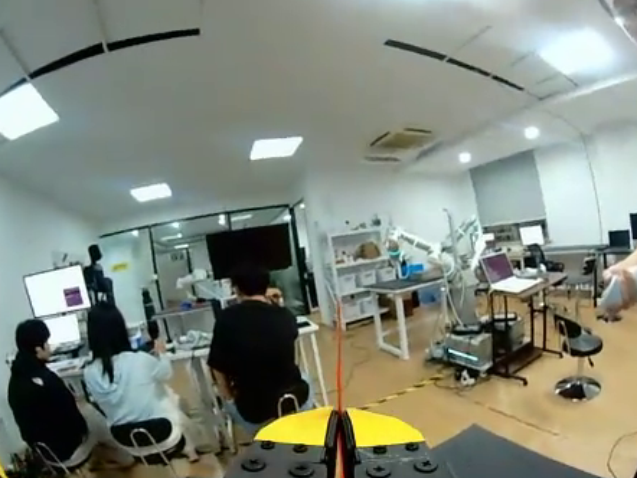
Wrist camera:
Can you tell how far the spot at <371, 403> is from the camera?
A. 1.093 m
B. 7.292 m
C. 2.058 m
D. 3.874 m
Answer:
C.
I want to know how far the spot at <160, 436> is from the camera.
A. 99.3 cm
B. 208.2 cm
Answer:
A.
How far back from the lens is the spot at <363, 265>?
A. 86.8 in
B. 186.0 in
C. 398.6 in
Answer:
B.
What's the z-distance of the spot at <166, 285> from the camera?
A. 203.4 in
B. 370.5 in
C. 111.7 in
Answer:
A.
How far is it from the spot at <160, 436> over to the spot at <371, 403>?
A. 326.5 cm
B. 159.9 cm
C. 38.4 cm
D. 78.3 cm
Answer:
B.
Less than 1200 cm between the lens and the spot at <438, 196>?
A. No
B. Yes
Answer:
B.
